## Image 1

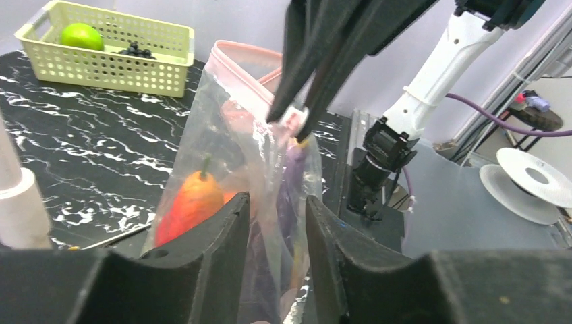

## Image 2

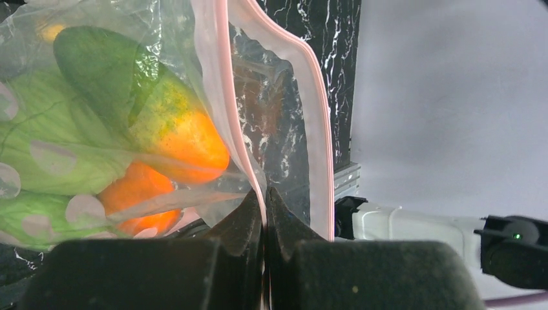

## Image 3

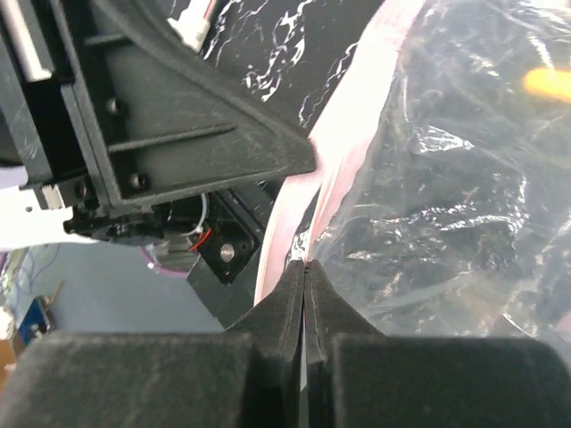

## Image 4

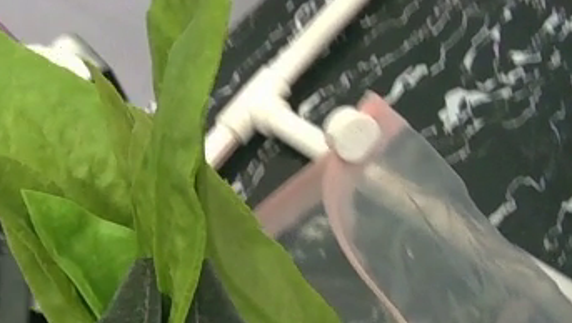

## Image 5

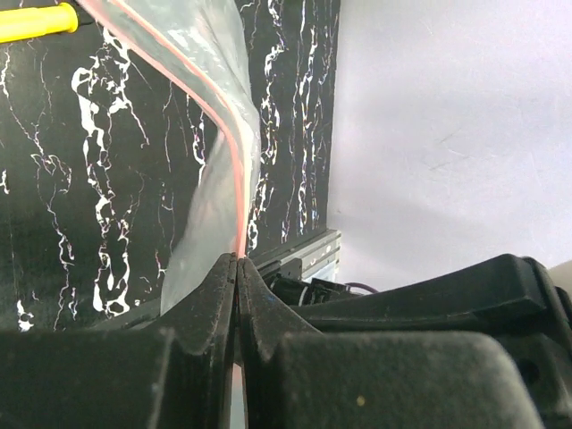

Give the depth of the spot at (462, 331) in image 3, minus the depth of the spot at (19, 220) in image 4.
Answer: 15.8 centimeters
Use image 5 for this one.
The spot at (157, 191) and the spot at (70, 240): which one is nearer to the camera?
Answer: the spot at (70, 240)
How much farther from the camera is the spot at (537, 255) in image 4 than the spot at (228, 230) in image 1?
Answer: 42.1 centimeters
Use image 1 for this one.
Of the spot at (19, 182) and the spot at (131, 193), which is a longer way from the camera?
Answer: the spot at (131, 193)
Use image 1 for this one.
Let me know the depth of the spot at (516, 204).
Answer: 70.6 centimeters
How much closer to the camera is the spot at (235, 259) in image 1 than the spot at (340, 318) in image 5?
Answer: 5.0 centimeters
